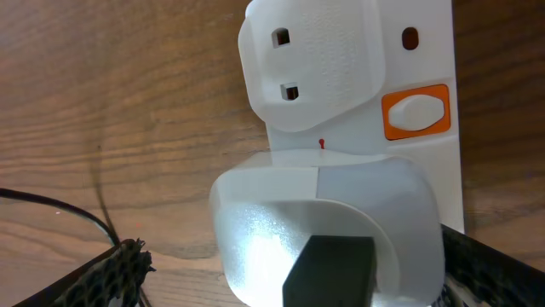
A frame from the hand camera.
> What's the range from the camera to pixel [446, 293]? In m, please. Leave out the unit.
0.069
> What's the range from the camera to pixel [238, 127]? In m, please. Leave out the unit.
0.140
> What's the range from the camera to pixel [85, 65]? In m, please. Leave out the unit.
0.168
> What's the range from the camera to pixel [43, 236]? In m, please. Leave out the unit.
0.233
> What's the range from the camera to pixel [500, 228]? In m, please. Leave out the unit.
0.108
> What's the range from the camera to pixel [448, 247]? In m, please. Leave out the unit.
0.071
